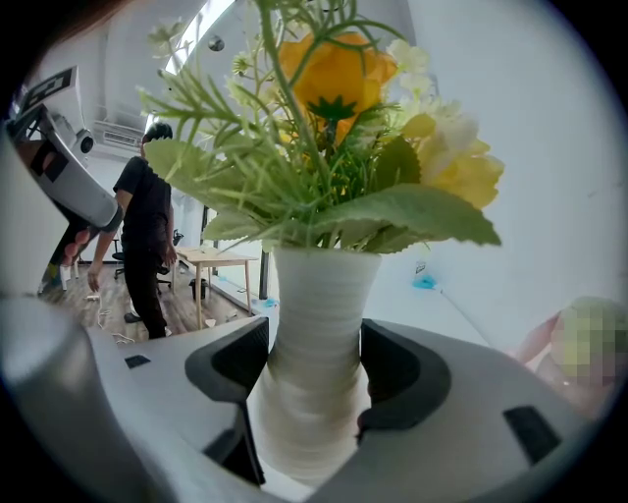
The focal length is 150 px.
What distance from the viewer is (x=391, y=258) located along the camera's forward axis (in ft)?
3.042

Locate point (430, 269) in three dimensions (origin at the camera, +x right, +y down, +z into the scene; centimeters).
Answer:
(70.4, 12.6, 76.9)

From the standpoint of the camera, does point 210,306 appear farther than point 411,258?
Yes

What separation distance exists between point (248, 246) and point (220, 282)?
2.869 ft

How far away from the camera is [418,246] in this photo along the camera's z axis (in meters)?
0.833

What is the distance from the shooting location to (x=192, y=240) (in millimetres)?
2689

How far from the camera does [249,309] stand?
153.1cm

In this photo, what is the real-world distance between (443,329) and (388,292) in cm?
33.2

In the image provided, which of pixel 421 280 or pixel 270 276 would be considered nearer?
pixel 421 280

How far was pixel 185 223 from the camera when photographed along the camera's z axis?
2.789 meters

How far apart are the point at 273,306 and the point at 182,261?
3105 millimetres

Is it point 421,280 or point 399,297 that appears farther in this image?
point 421,280

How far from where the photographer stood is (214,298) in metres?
1.785

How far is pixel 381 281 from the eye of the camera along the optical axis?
825 mm

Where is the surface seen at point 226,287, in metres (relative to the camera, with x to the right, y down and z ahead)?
(-1.368, 0.589, 2.048)

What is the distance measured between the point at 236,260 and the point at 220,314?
0.705 meters

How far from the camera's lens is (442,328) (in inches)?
11.71

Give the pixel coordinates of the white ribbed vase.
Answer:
(314, 315)
